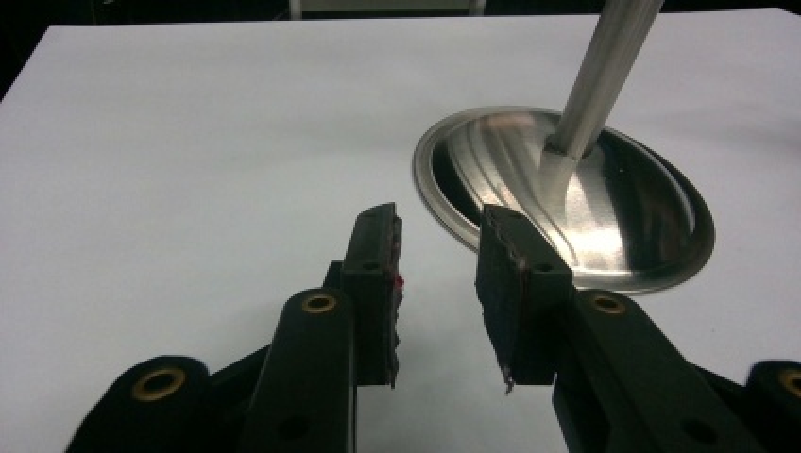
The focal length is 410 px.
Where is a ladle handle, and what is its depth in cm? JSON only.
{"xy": [626, 19], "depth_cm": 15.1}
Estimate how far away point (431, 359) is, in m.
0.13
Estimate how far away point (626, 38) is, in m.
0.15
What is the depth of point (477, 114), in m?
0.24
